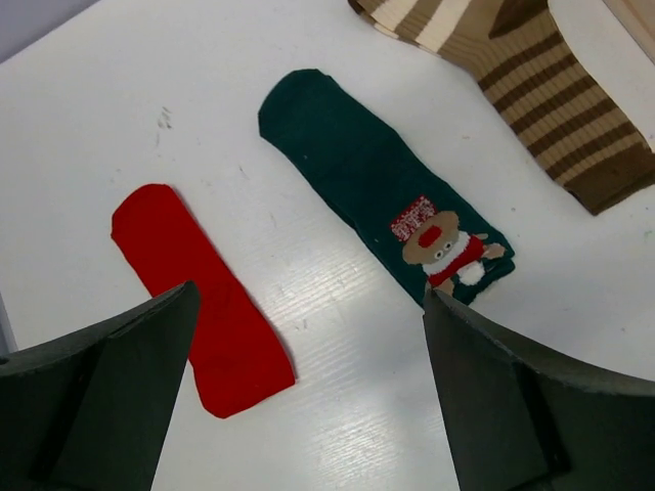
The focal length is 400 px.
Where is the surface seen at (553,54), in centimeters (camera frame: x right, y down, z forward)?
(19.4, -16.6, 33.9)

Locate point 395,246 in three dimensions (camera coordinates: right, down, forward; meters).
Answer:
(0.059, -0.002, 0.343)

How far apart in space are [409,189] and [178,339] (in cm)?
25.7

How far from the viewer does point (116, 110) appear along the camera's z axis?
0.425 m

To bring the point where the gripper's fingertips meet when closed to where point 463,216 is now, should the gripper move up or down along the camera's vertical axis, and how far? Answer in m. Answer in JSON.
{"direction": "up", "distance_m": 0.044}

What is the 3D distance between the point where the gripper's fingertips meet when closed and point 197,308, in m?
0.043

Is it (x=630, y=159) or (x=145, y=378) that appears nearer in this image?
(x=145, y=378)

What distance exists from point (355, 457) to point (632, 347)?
9.46 inches

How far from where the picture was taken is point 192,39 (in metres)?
0.417

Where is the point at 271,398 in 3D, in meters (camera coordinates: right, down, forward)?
(-0.049, 0.135, 0.360)

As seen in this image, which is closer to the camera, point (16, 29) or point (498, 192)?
point (498, 192)

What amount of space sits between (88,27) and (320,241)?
0.365 meters

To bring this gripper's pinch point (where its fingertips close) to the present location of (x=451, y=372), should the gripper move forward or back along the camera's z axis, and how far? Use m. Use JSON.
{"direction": "back", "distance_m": 0.034}

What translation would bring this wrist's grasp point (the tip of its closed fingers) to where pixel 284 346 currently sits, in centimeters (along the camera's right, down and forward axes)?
(-3.2, 7.1, 21.4)

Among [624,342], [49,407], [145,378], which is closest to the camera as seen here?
[49,407]

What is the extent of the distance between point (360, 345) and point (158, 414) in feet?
0.822

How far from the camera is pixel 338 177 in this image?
0.358 meters

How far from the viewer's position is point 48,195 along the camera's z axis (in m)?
0.429

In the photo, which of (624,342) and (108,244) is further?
(108,244)

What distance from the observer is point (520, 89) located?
13.40 inches

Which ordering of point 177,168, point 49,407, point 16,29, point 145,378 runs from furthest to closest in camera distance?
1. point 16,29
2. point 177,168
3. point 145,378
4. point 49,407

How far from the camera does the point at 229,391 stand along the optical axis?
0.346m

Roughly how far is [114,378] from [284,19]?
15.83 inches

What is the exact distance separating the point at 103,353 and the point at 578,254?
350mm

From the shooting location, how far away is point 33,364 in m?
0.073

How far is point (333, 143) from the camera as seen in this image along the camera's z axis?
1.188ft

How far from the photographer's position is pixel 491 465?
8.7cm
